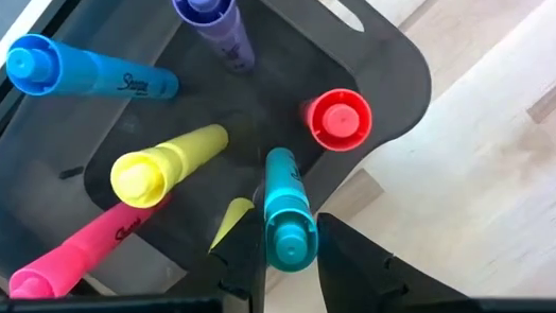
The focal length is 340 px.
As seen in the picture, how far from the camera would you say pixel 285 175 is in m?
0.136

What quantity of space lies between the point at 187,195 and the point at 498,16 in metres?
0.224

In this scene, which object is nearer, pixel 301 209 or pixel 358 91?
pixel 301 209

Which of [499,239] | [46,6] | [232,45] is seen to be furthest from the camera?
[499,239]

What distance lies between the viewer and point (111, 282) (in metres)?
0.246

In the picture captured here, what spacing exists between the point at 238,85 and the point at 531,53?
17.9cm

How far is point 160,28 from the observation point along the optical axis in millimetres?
214

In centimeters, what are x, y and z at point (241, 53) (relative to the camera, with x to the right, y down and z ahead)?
(-1.7, -4.8, 16.1)

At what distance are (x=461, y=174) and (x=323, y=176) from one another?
0.293ft

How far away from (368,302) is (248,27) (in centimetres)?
18.8

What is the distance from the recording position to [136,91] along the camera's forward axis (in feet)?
0.525

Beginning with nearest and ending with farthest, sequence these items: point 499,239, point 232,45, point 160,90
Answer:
point 232,45 → point 160,90 → point 499,239

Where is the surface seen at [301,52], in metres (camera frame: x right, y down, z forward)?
(0.015, -0.064, 0.216)

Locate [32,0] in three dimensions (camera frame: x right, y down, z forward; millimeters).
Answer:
(-158, -100, 215)

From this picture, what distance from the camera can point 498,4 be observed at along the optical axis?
21.0 cm

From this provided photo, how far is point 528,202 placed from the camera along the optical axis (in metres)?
0.229

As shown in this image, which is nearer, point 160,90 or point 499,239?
point 160,90

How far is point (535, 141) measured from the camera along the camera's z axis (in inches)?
8.76

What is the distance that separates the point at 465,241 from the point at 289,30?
0.182m

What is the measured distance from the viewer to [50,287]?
0.117 m

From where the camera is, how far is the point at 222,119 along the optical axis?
0.224m

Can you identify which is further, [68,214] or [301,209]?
[68,214]

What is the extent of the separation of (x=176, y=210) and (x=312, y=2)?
0.161m
